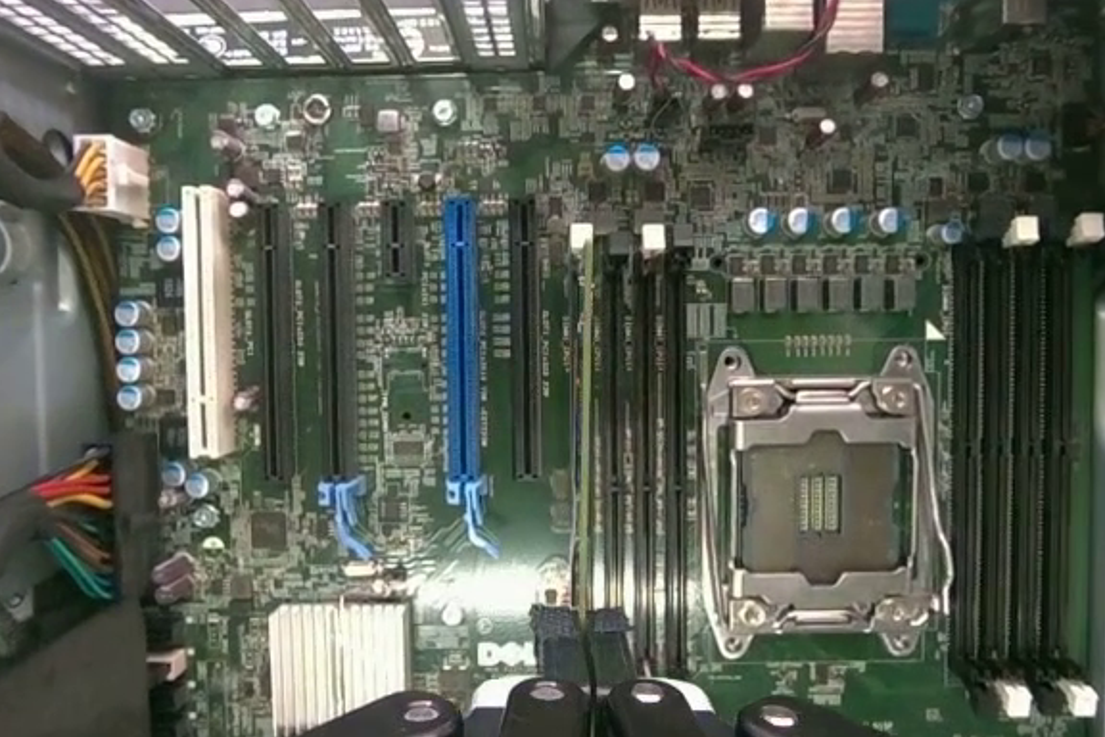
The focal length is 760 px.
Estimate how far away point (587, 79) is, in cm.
24.7
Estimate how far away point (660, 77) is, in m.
0.245
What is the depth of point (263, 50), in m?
0.229
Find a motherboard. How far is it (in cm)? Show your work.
Location: (718, 361)
Opposite edges: (123, 405), (1088, 405)
Span in pixels = 1088 - 123 = 965 px
Actual span ≈ 31.6 cm
Distance from the camera = focal length · actual span / span in pixels = 760 · 31.6 / 965 = 24.9 cm
